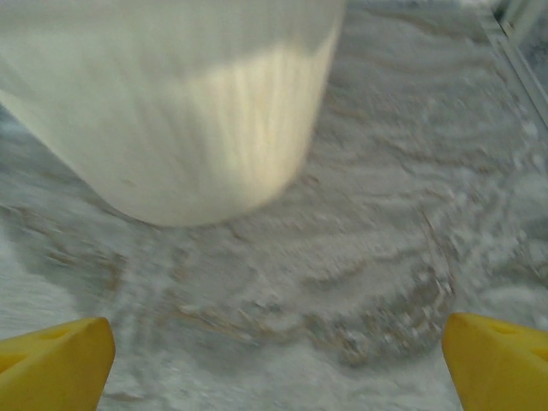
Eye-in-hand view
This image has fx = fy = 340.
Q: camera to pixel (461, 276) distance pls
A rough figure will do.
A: Pixel (461, 276) sits 0.25 metres from the camera.
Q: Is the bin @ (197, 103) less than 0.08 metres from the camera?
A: No.
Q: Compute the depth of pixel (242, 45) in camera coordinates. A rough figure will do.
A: The distance from the camera to pixel (242, 45) is 0.14 metres.
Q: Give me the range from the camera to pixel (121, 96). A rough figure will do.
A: The depth at pixel (121, 96) is 0.14 metres.
